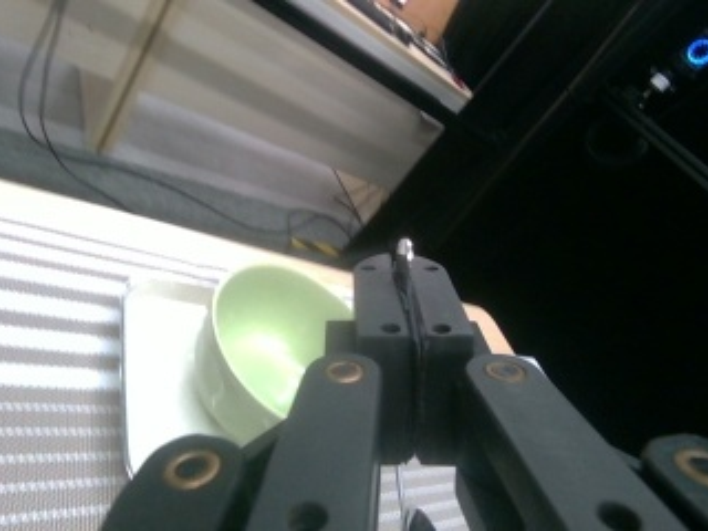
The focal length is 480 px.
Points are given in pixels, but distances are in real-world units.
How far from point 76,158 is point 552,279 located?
1.469 m

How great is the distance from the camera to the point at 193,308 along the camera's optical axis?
33.4cm

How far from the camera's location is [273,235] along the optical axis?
1.753 meters

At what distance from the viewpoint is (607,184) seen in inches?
57.24

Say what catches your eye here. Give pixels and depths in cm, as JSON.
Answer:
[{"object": "green bowl", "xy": [257, 355], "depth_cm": 34.2}, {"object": "plate", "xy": [151, 375], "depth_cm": 28.0}]

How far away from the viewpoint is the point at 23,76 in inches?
55.01

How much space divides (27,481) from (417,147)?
1932 millimetres

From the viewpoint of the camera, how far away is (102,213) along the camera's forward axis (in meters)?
0.375

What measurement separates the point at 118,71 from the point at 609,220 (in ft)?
4.751

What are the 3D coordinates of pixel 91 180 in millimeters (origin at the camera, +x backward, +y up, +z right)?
(-1331, 240, -738)

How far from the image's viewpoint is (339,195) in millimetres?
2332

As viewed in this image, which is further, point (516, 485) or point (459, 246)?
point (459, 246)

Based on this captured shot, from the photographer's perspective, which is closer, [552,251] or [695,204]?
[695,204]

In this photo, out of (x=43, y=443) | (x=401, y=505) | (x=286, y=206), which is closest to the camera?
(x=43, y=443)

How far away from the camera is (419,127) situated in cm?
190.7

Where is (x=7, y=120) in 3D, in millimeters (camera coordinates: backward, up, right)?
(-1260, 389, -929)

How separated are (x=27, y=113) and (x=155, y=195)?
15.85 inches

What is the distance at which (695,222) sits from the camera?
1.322 meters
